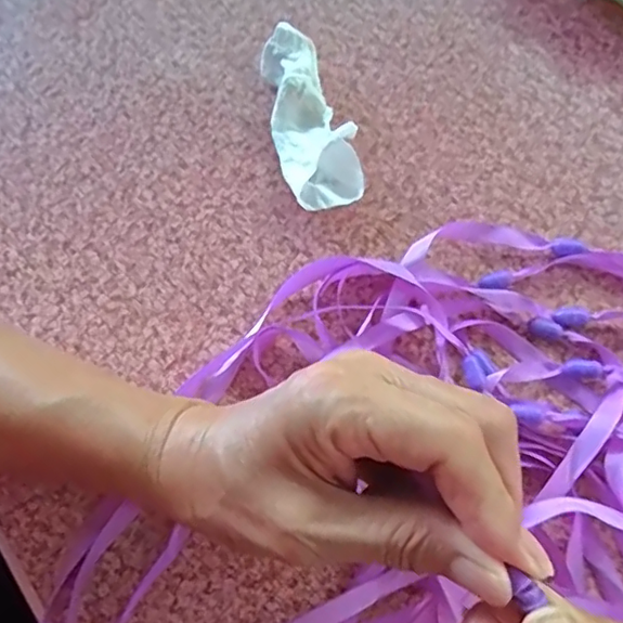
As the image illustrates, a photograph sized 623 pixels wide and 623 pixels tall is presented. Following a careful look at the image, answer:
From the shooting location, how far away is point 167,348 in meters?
0.301

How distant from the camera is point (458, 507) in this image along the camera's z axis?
0.172 meters

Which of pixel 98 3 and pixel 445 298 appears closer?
pixel 445 298

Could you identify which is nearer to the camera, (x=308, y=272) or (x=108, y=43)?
(x=308, y=272)

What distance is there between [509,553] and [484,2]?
1.043ft

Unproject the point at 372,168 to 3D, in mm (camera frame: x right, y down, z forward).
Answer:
(33, -77, 329)

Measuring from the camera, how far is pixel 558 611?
0.167 meters

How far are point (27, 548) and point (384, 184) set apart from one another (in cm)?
24.3

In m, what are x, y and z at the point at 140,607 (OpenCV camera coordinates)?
(-0.073, 0.126, 0.262)

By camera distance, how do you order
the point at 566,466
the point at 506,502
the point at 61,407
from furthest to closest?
1. the point at 566,466
2. the point at 61,407
3. the point at 506,502

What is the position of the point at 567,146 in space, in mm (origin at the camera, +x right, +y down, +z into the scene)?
(139, -89, 330)

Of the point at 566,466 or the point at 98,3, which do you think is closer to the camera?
the point at 566,466

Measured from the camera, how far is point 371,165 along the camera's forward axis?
1.084 feet

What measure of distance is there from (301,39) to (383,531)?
0.261 meters

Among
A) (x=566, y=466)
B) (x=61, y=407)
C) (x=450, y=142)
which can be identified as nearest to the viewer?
(x=61, y=407)

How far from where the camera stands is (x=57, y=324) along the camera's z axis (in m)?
0.307

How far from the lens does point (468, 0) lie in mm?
363

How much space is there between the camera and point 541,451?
27.0 cm

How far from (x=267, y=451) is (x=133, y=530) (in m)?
0.118

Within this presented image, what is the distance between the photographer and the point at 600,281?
0.306 m

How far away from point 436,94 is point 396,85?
23 mm

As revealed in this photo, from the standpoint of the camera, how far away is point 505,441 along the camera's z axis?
0.600 feet

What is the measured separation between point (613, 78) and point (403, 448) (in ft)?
0.915
